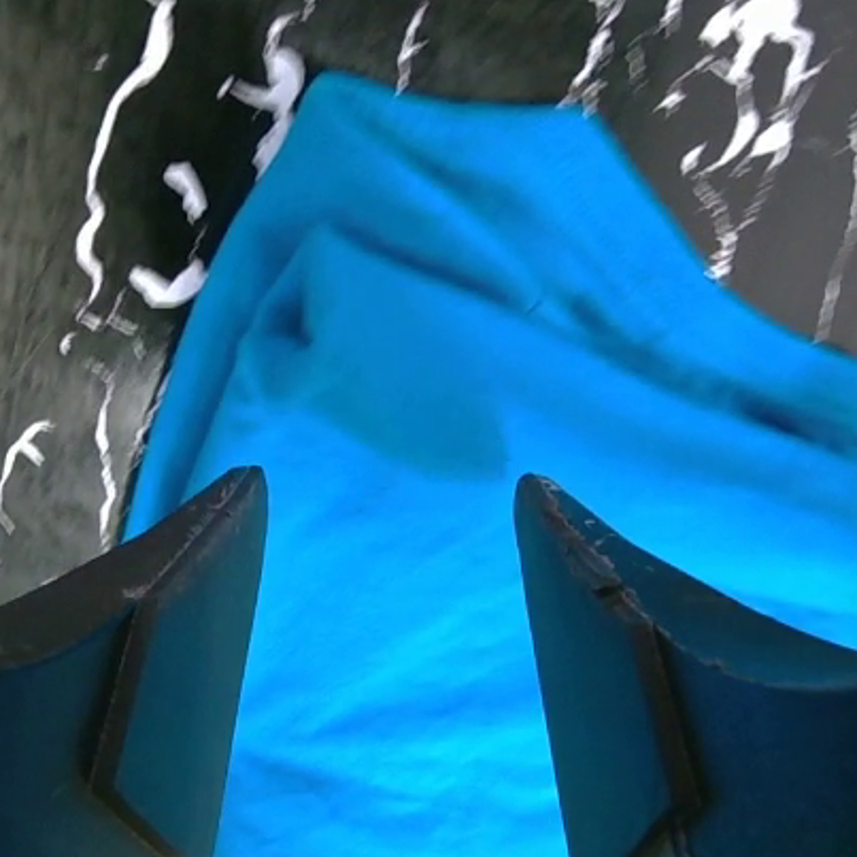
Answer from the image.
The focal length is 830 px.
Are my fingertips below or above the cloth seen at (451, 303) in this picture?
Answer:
below
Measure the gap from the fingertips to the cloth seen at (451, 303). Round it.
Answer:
roughly 5 cm
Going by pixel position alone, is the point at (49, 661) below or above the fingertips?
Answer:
below
